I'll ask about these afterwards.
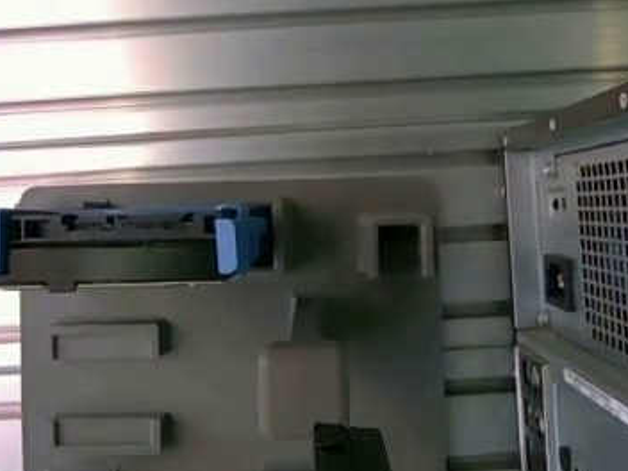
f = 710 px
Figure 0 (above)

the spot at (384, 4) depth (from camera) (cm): 37
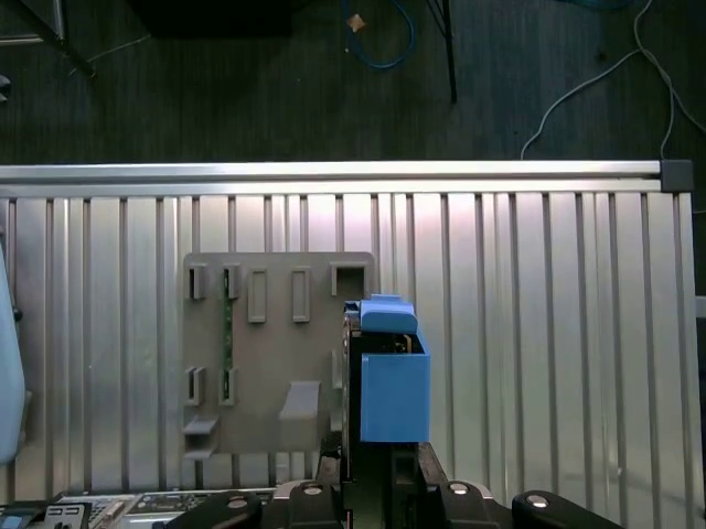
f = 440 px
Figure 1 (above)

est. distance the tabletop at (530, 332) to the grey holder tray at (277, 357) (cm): 29
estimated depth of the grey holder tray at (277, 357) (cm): 47
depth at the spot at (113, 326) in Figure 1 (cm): 47
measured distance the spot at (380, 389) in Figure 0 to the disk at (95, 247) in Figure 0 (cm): 20
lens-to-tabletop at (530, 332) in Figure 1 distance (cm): 49
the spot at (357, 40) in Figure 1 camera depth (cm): 134
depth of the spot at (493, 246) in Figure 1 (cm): 50
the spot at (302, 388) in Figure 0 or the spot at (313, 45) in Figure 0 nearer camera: spot at (302, 388) in Figure 0
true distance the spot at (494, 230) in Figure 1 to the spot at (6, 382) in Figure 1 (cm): 54
